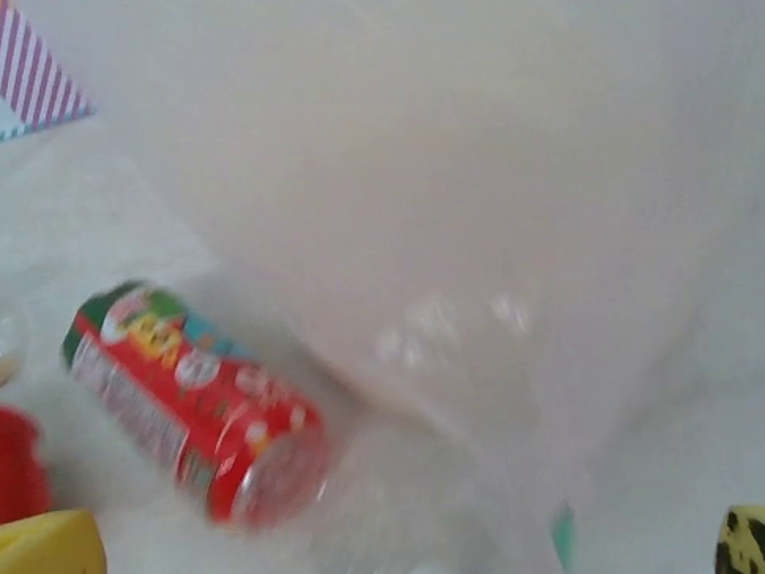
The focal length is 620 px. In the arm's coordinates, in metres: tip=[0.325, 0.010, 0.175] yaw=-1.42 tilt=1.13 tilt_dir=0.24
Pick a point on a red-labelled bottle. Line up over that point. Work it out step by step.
Red-labelled bottle: pixel (193, 401)
Going straight down, the gripper lands: below the picture
Offset right in the picture ≈ -0.102 m
Offset up in the picture ≈ 0.090 m
Picture right, in the arm's axes = (cos(yaw), sin(yaw)) = (cos(-1.42), sin(-1.42)) = (0.150, -0.989)
Picture up, in the arm's axes = (-sin(yaw), cos(yaw)) = (0.989, 0.150)
Move = offset right * picture right + offset up * picture up = -0.102 * (0.150, -0.989) + 0.090 * (0.989, 0.150) = (0.074, 0.114) m
Target = tip + move = (0.325, 0.010) + (0.074, 0.114) = (0.399, 0.124) m
Length of the move = sqrt(0.074^2 + 0.114^2) = 0.136 m
Lined up already (within 0.02 m)? 0.136 >= 0.02, so no
